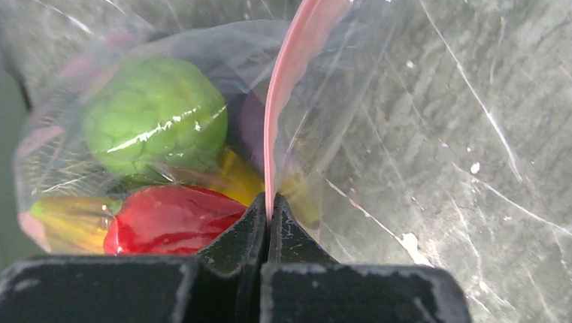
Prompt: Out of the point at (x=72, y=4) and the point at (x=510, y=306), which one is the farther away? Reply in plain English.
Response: Of the point at (x=72, y=4) and the point at (x=510, y=306), the more remote from the camera is the point at (x=72, y=4).

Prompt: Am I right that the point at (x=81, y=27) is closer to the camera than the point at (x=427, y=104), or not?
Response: No.

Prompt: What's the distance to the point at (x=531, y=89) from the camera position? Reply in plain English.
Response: The camera is separated from the point at (x=531, y=89) by 231 millimeters.

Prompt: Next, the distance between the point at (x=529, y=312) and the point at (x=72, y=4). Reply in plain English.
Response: Between the point at (x=529, y=312) and the point at (x=72, y=4), the distance is 515 millimeters.

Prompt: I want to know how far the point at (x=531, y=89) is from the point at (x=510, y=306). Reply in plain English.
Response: The real-world distance between the point at (x=531, y=89) and the point at (x=510, y=306) is approximately 172 millimeters.

